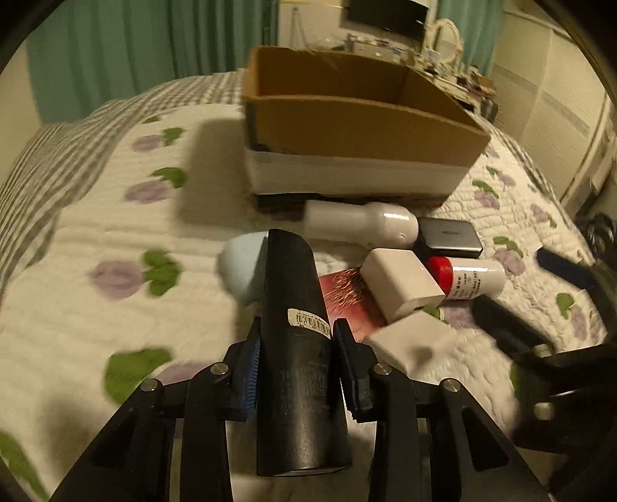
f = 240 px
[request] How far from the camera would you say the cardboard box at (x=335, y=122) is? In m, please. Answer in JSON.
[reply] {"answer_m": 0.131}
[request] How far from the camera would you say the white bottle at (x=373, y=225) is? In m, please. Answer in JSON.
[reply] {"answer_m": 0.184}
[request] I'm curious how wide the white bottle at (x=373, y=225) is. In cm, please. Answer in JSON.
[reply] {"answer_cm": 3.2}
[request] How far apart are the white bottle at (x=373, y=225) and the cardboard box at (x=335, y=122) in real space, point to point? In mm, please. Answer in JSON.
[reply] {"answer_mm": 87}
